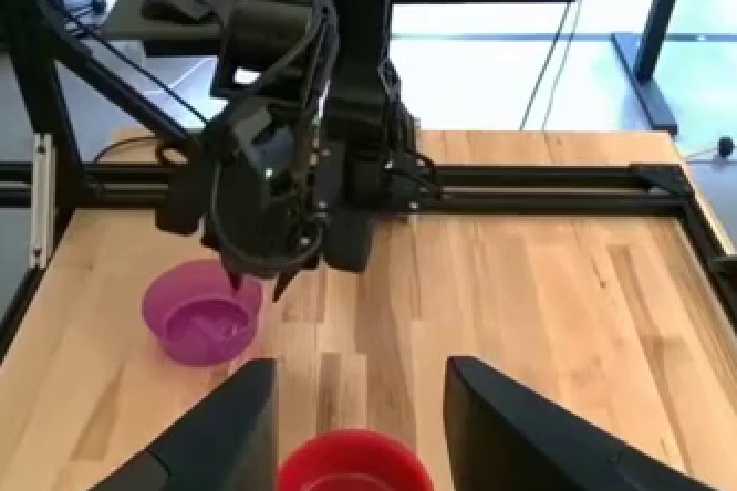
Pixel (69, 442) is zero centimetres above the table.
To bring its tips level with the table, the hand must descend forty-six centimetres.
